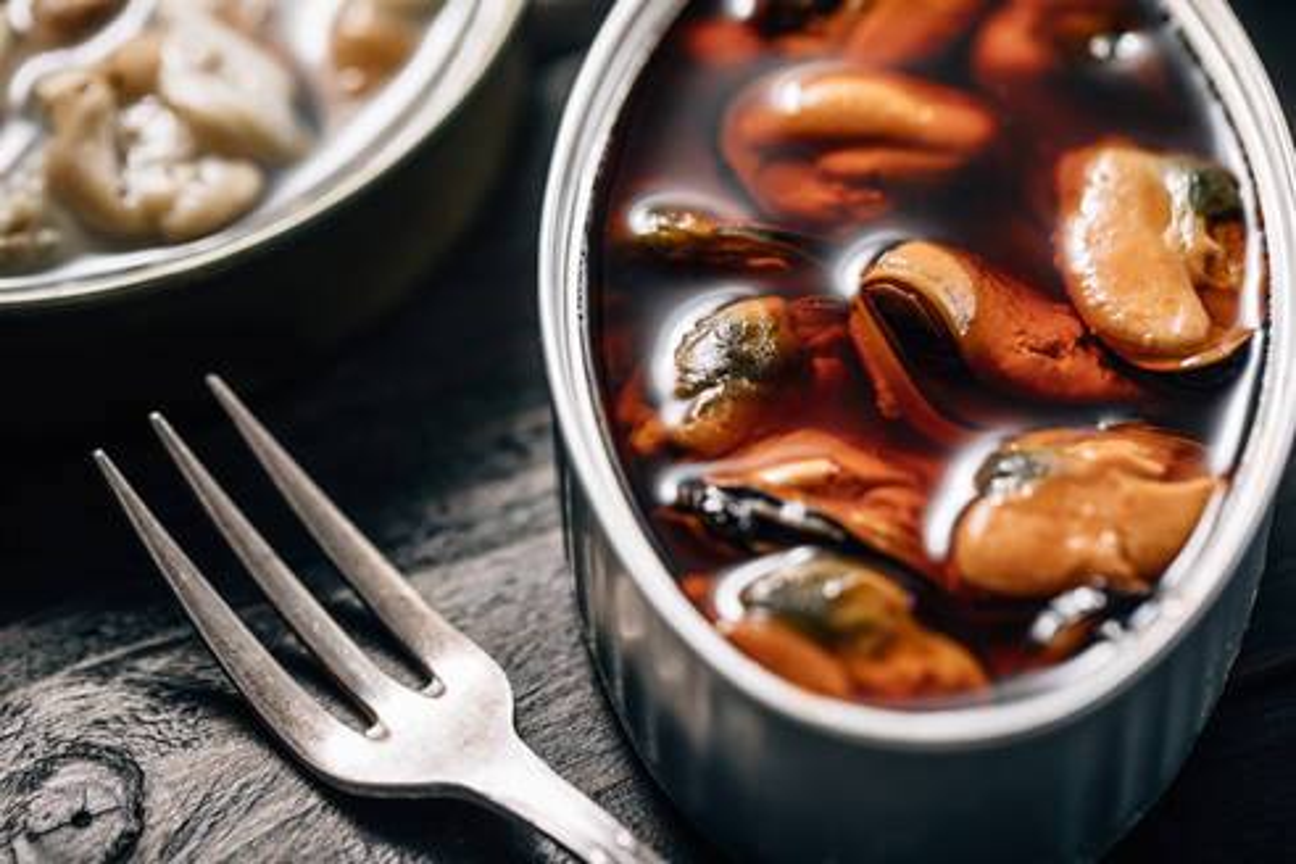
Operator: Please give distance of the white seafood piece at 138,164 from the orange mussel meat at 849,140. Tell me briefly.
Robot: Roughly 8.0 centimetres in a straight line.
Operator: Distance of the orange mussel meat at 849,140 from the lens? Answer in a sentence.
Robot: It's 22.6 centimetres away.
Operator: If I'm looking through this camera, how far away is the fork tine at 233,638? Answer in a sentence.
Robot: I'd estimate 22.4 centimetres.
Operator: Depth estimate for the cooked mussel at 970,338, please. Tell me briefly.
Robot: About 21.2 centimetres from the camera.
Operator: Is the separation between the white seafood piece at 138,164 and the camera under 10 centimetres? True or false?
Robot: False
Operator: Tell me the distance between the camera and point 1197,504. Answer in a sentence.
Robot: I'd say 20.2 centimetres.
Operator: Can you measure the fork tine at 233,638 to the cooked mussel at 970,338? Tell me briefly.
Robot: 7.8 centimetres or so.
